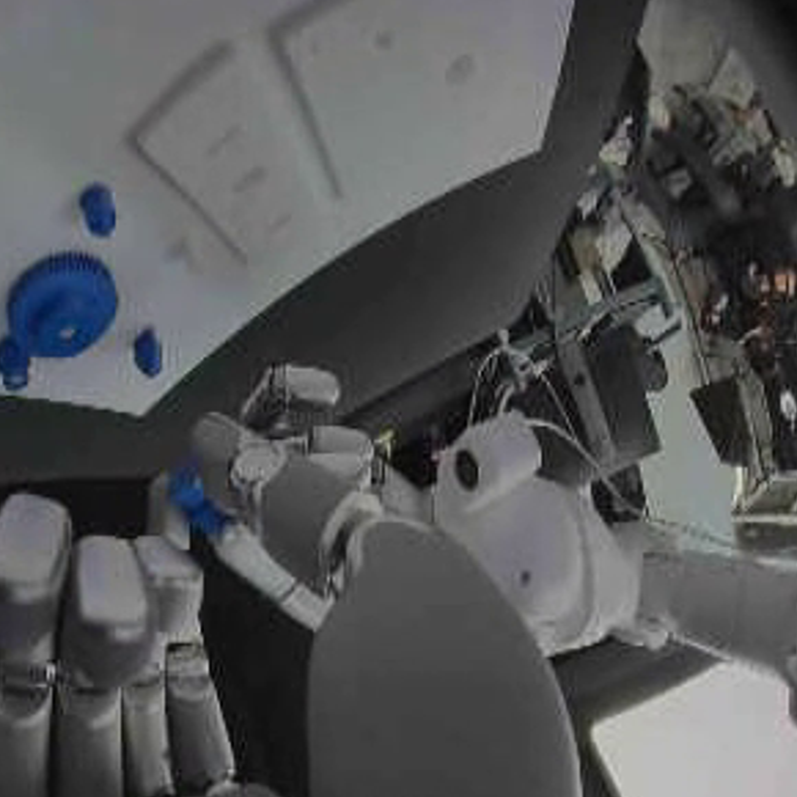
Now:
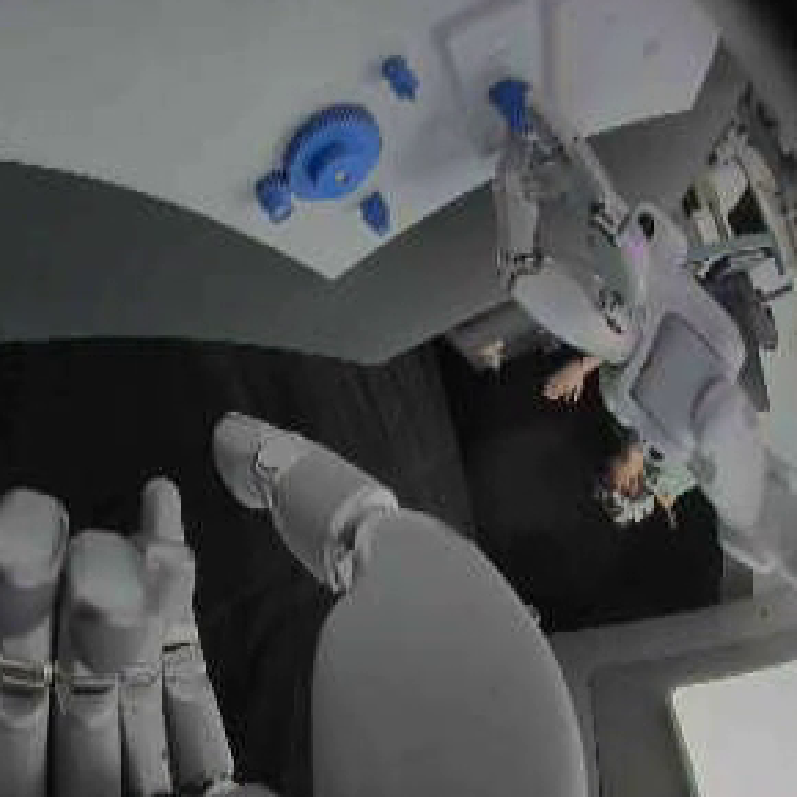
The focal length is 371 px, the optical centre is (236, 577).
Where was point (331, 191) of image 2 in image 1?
[63, 350]
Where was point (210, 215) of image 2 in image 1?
out of view
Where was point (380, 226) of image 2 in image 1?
[151, 369]
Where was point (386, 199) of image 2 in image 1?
[157, 338]
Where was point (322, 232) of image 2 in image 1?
[98, 378]
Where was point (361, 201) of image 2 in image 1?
[131, 343]
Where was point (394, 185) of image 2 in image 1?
[162, 319]
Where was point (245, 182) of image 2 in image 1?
out of view
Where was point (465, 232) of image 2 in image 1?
[286, 346]
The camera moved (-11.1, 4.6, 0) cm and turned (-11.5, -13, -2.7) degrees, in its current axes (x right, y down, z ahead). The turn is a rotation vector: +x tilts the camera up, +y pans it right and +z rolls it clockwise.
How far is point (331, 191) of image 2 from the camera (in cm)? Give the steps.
Match in image 1: (63, 350)
Lens distortion: too large to triangulate
Estimated depth ≈ 17.4 cm
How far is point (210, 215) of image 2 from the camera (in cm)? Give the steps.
Match in image 1: out of view, so can't triangulate
Estimated depth ≈ 19.7 cm
